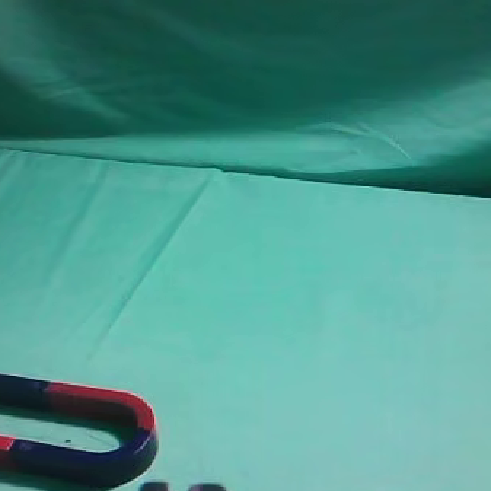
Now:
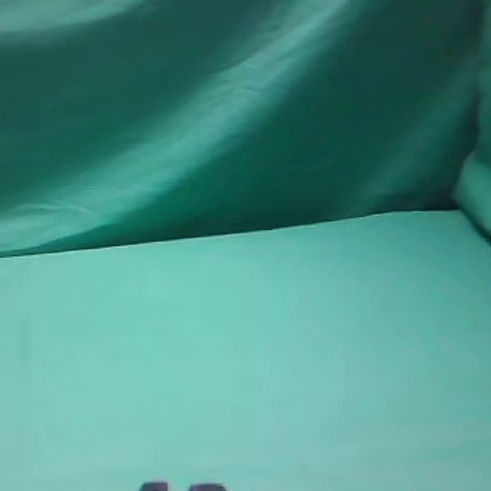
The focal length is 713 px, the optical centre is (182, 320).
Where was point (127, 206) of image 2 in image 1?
[445, 149]
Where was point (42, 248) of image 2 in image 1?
[334, 176]
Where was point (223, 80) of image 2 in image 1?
out of view
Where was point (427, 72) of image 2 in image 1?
out of view
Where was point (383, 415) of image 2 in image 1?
out of view
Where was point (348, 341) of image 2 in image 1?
out of view
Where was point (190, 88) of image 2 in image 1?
out of view
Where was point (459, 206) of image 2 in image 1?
out of view
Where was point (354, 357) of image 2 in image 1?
out of view
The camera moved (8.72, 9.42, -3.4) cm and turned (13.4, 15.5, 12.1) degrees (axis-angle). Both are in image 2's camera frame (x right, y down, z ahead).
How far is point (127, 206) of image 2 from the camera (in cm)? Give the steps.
Same point in image 1: (445, 149)
Lens distortion: small
With the camera's turn undone = (445, 149) rotated by (-13.4, -15.5, -12.1) degrees = (216, 296)
Parallax in y = 296 − 206 = 90 px
Pixels from centre = 296 − 320 = -24 px
Depth = (focal length × move down − pixels from centre × move ahead) / parallax = (713 × 9.42 − (-24) × (-3.4)) / 90 = (6716.46 − 81.6) / 90 = 6634.86 / 90 = 73.7 cm
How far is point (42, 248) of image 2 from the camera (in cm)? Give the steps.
Same point in image 1: (334, 176)
Lens distortion: small
With the camera's turn undone = (334, 176) rotated by (-13.4, -15.5, -12.1) degrees = (123, 338)
Parallax in y = 338 − 248 = 90 px
Pixels from centre = 338 − 320 = 18 px
Depth = (focal length × move down − pixels from centre × move ahead) / parallax = (713 × 9.42 − 18 × (-3.4)) / 90 = (6716.46 − (-61.2)) / 90 = 6777.66 / 90 = 75.3 cm
